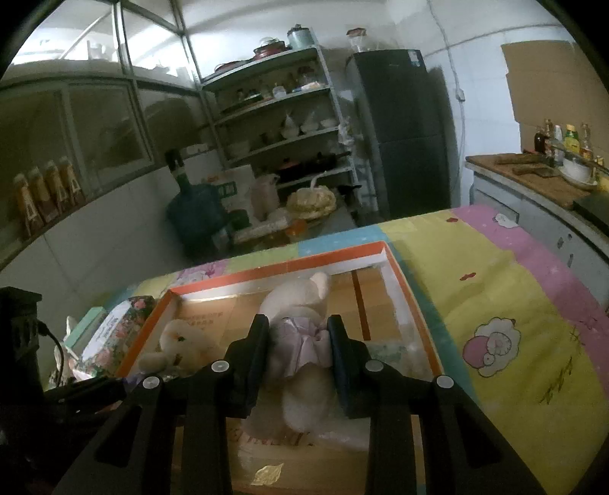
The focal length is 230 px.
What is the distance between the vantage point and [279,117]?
1.78 meters

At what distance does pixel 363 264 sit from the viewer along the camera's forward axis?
0.26 metres

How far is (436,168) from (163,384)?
6.861 ft

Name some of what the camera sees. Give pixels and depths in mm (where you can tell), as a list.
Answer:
- pastel patchwork cloth (495, 289): 171 mm
- crinkled clear film (403, 342)

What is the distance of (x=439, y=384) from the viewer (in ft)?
0.21

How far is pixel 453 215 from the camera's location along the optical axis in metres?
0.31

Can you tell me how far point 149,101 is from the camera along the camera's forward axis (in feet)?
3.21

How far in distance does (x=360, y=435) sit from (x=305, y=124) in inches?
75.59

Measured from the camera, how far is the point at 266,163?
77.25 inches

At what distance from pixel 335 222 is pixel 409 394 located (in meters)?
1.07

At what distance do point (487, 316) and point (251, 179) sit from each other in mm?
1302

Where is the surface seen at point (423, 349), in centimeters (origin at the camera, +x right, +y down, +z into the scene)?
(8.8, 6.3, 14.2)

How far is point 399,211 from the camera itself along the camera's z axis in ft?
5.88

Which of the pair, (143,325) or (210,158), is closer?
(143,325)

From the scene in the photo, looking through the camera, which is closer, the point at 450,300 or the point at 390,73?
the point at 450,300

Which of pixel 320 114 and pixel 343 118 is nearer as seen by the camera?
pixel 343 118

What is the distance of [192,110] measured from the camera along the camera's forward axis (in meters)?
1.54

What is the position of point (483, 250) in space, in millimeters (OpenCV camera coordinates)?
(226, -12, 223)
